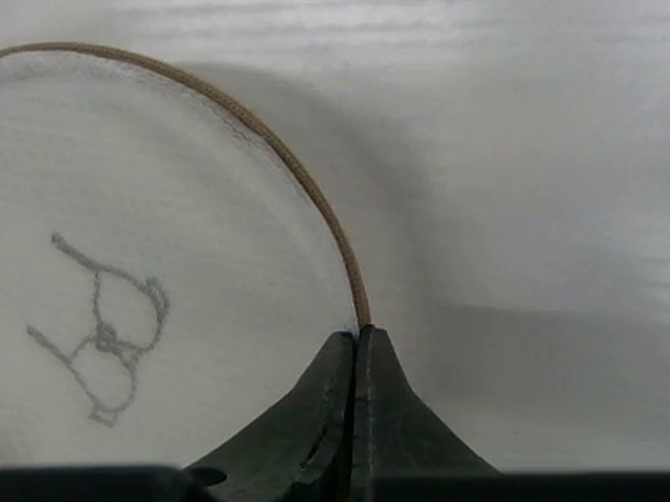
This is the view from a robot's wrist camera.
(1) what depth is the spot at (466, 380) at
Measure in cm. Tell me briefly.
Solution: 17.3 centimetres, roughly.
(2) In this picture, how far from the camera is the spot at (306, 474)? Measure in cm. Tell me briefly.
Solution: Estimated at 7.6 centimetres.
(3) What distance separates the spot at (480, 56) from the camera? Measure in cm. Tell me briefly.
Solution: Looks like 15.5 centimetres.
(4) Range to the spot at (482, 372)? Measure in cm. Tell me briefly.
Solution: Roughly 17.1 centimetres.
